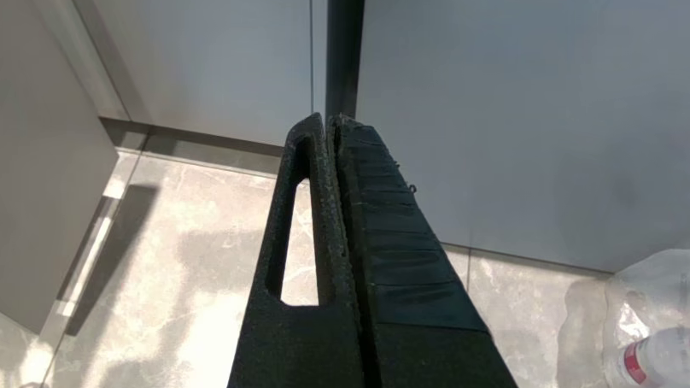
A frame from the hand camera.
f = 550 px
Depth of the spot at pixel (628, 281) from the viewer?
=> 741 mm from the camera.
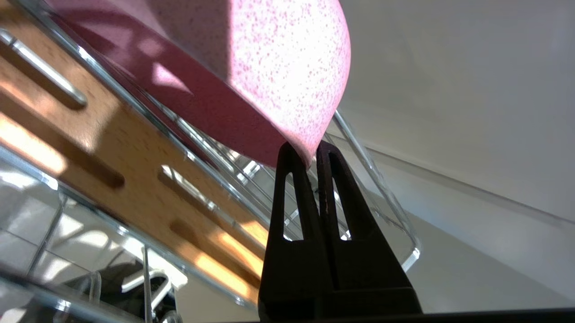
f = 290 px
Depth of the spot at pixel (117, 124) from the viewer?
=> 127 mm from the camera.
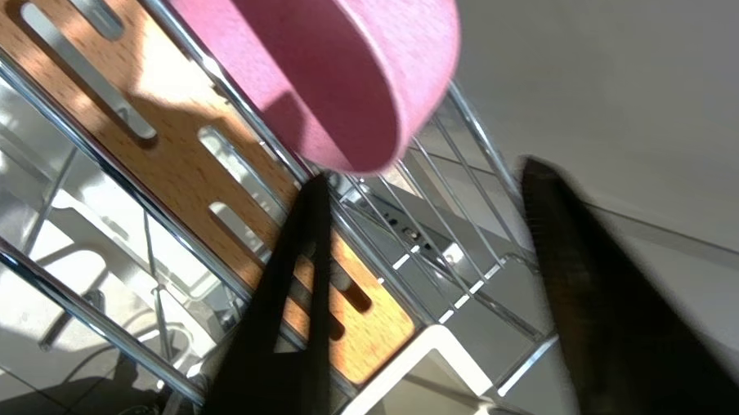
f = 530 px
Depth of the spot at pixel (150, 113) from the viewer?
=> 186 mm from the camera.
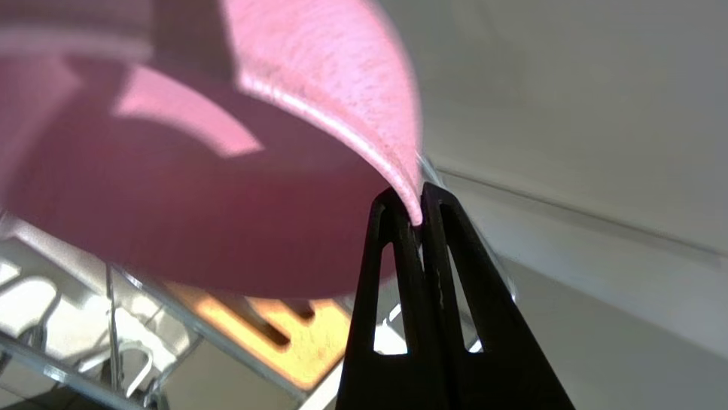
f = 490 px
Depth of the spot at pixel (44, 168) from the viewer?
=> 145 mm from the camera.
